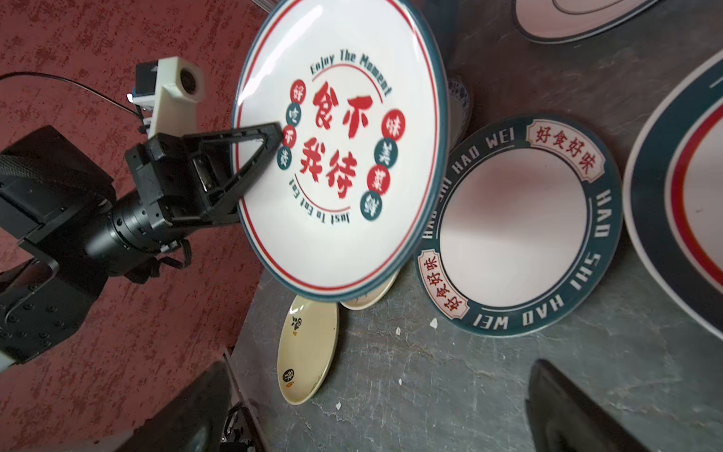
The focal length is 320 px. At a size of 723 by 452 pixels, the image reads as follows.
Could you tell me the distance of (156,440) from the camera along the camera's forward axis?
0.244 feet

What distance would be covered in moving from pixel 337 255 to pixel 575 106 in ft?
0.75

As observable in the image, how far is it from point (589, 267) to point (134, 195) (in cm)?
34.3

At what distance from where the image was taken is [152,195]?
0.24m

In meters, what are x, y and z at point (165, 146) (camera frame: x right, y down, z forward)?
(-0.147, -0.057, 0.241)

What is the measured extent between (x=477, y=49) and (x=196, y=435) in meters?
0.43

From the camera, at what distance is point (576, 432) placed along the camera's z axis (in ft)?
0.23

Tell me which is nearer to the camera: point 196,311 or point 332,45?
point 332,45

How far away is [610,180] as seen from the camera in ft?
0.65

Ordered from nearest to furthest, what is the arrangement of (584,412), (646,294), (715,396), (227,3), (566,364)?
(584,412)
(715,396)
(646,294)
(566,364)
(227,3)

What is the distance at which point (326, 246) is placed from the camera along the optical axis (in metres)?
0.22

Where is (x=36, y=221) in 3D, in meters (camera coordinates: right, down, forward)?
(-0.252, -0.004, 0.256)

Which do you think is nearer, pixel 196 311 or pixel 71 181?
pixel 71 181

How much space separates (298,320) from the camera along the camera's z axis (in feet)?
1.65

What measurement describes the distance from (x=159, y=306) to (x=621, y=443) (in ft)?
2.54

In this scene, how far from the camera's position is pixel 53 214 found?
0.26 metres

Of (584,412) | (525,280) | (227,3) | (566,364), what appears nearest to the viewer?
(584,412)

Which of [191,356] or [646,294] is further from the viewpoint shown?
[191,356]

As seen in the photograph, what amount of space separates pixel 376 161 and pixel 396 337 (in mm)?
209

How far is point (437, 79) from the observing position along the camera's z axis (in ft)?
0.48

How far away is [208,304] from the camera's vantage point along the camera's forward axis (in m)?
0.72

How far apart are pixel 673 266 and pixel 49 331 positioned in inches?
17.18

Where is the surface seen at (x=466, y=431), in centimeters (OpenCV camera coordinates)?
(8.0, 14.5, 24.8)
